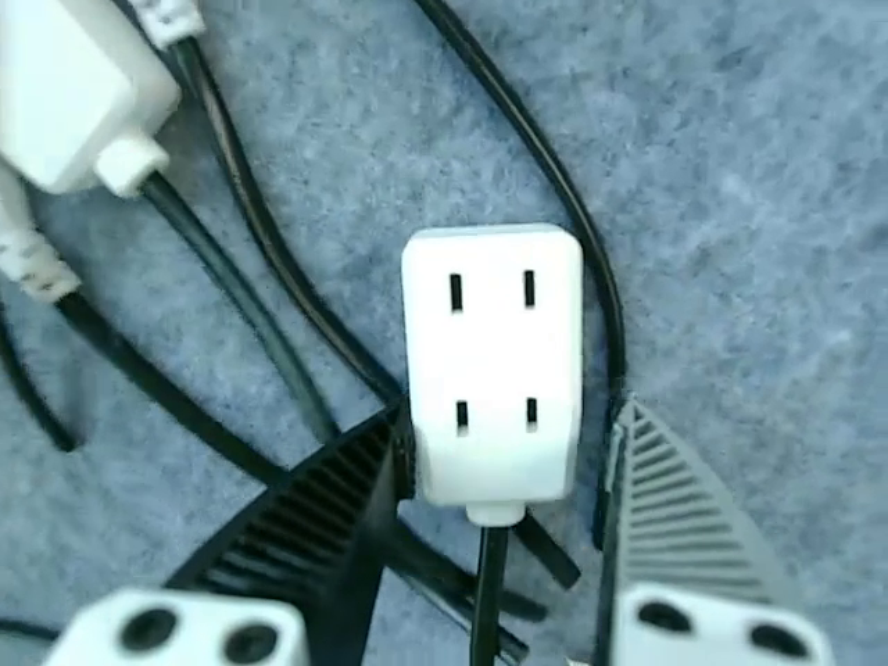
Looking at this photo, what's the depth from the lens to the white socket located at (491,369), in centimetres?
Approximately 11.0 centimetres.

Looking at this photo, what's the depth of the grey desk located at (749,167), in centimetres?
Approximately 10.9 centimetres.

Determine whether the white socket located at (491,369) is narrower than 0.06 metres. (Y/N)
Y

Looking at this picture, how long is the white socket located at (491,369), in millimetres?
I'd guess 58 millimetres.

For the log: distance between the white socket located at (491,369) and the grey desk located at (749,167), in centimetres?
approx 5.7 centimetres

